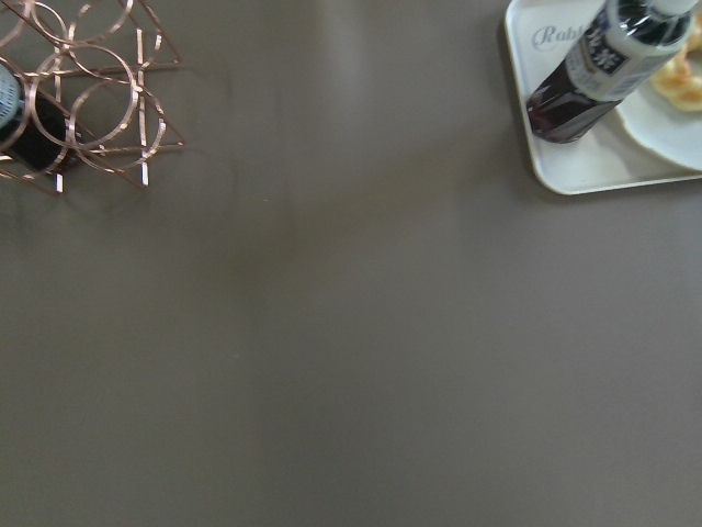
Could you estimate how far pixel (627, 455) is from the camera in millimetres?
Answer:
497 mm
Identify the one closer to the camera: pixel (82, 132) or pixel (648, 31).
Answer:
pixel (648, 31)
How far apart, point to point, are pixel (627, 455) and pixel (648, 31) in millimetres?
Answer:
381 mm
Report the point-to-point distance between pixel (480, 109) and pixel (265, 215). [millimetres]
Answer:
247 mm
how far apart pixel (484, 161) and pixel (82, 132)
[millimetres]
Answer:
390 mm
